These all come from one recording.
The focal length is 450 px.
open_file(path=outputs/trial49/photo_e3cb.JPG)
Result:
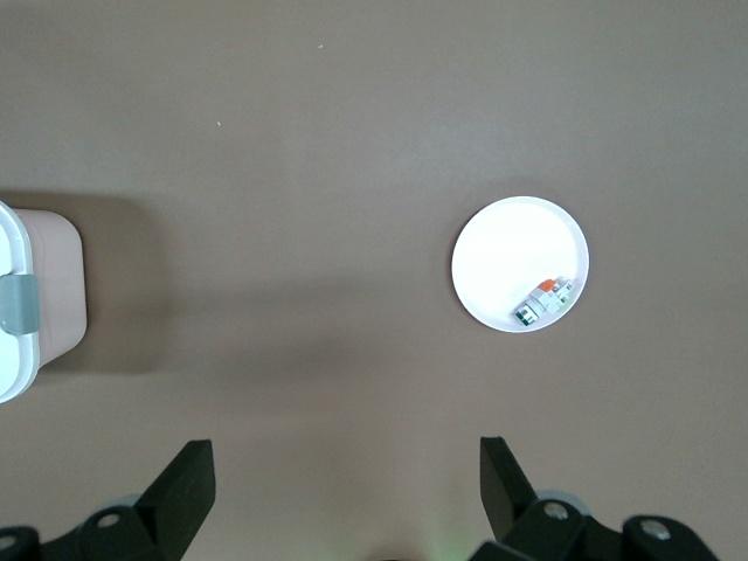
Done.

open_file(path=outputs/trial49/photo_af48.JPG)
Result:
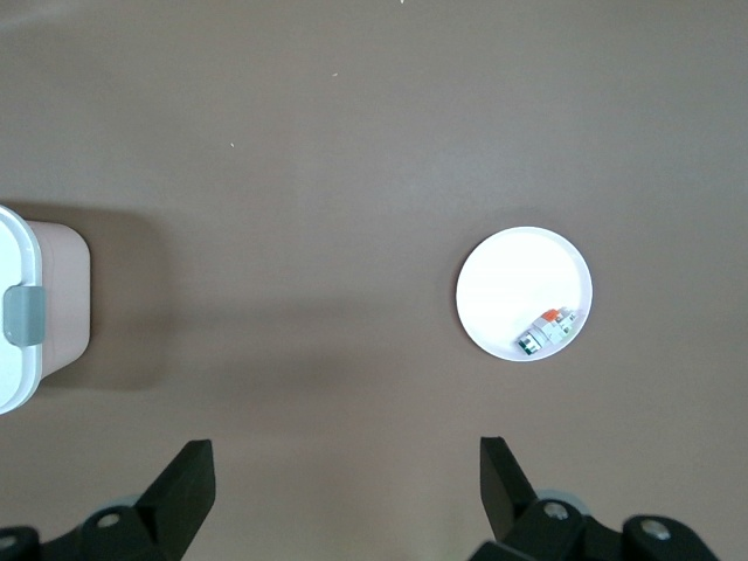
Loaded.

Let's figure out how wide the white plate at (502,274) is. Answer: 187 mm
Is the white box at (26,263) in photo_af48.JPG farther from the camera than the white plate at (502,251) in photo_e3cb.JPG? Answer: No
